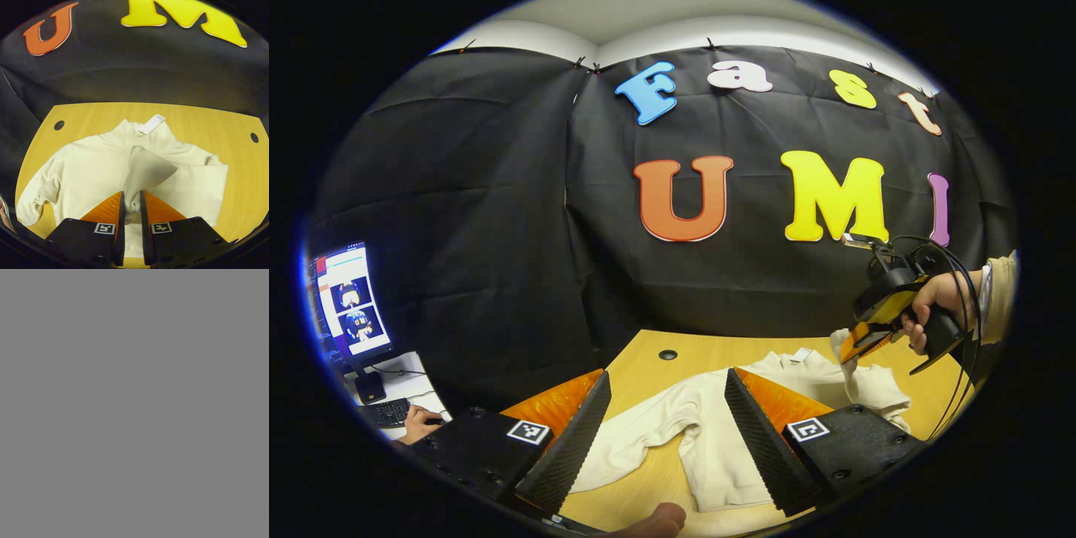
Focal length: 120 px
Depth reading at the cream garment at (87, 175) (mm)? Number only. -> 302
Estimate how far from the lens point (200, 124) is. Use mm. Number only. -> 392
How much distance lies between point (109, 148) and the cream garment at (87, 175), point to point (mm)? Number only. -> 116
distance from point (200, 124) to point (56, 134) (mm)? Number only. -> 570
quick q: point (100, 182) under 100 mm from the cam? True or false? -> False
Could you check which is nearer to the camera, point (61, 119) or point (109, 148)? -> point (109, 148)
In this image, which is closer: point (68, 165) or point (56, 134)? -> point (68, 165)
